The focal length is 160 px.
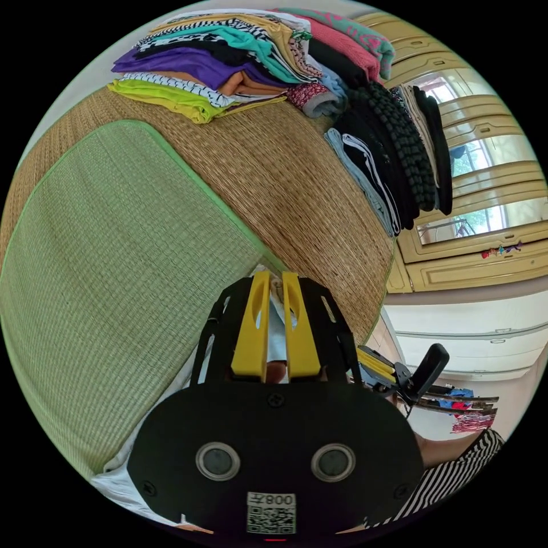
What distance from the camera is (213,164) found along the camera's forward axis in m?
0.255

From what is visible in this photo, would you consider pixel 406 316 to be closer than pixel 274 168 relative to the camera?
No

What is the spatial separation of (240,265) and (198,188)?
0.530 ft

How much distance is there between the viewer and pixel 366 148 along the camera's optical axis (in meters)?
0.398

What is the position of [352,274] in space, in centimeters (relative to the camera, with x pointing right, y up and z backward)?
(20.9, 1.4, -41.3)

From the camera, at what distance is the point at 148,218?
19.4 cm

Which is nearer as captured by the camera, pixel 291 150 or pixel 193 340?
pixel 193 340

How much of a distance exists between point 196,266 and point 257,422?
23.4 centimetres

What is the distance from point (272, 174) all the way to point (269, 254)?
7.68 inches

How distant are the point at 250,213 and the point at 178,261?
15.7cm

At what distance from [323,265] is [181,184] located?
340mm

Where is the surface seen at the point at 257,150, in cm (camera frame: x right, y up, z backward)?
(-4.6, 31.2, -31.1)

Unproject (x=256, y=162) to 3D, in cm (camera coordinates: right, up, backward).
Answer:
(-4.6, 26.4, -30.4)

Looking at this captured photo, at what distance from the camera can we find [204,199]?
0.243m

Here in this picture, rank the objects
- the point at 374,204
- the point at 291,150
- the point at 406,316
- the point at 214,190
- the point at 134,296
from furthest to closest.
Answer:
the point at 406,316 → the point at 374,204 → the point at 291,150 → the point at 214,190 → the point at 134,296

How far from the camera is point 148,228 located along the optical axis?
7.64 inches

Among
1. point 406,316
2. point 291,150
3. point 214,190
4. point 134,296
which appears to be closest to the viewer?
point 134,296

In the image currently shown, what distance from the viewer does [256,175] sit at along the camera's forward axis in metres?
0.300

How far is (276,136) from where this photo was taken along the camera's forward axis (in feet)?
1.139

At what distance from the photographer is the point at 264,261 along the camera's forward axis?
28.8cm

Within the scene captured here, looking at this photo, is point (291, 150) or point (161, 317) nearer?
point (161, 317)

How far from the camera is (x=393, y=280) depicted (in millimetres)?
1626

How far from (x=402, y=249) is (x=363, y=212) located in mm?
1169
